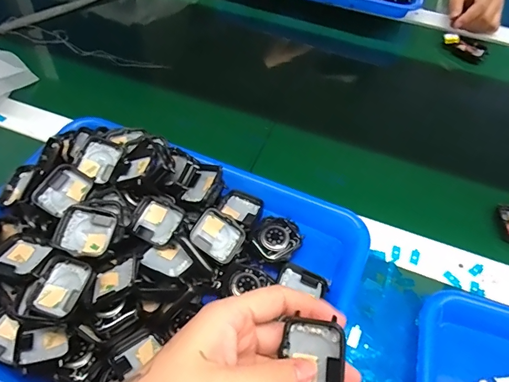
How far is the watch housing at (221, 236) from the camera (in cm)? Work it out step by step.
Edge pixels: (197, 221), (239, 251)
Physical span ≈ 4.5 cm
Span in the image = √((239 − 197)² + (251 − 221)²) = 52 px
Focal length ≈ 400 px
Distance from the camera = focal length × physical span ÷ span in the image = 400 × 4.5 ÷ 52 = 34.6 cm
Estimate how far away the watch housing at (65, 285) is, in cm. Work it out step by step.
Edge pixels: (75, 260), (46, 314)
Physical span ≈ 4.5 cm
Span in the image = √((75 − 46)² + (314 − 260)²) = 61 px
Distance from the camera = focal length × physical span ÷ span in the image = 400 × 4.5 ÷ 61 = 29.5 cm
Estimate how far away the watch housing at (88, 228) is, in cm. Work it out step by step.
Edge pixels: (59, 221), (111, 241)
Physical span ≈ 4.2 cm
Span in the image = √((111 − 59)² + (241 − 221)²) = 56 px
Distance from the camera = focal length × physical span ÷ span in the image = 400 × 4.2 ÷ 56 = 30.0 cm
